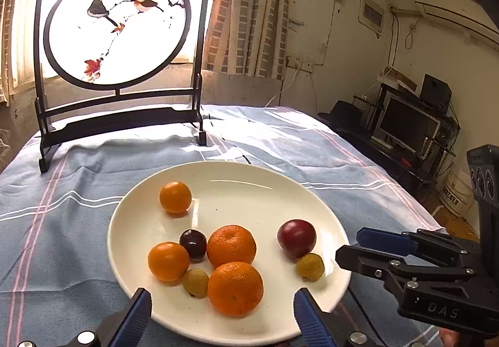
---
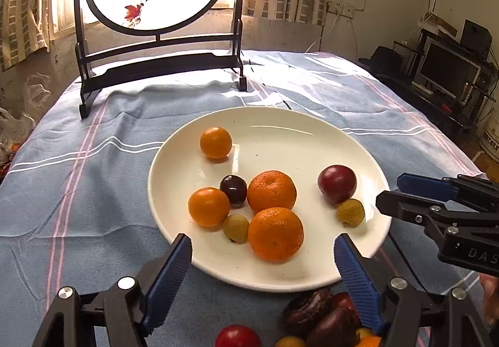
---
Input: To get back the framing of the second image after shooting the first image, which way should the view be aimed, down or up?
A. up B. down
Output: B
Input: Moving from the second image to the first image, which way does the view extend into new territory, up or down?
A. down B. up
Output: B
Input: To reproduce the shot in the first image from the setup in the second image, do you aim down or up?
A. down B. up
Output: B
